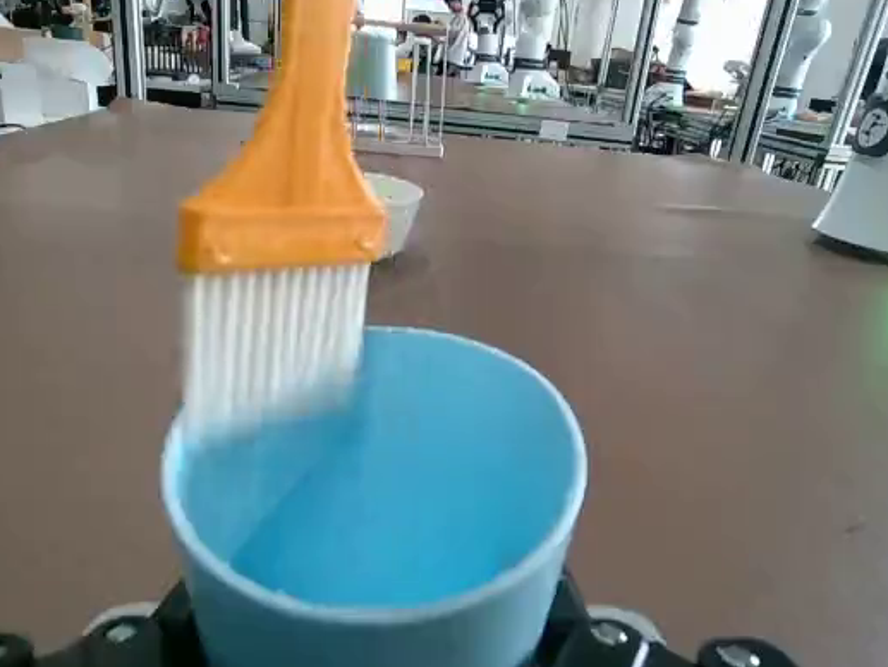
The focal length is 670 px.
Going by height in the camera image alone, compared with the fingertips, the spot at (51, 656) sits lower.
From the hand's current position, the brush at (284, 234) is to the left.
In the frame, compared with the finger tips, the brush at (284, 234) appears higher.
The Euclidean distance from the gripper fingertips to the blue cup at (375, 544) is 5 millimetres.
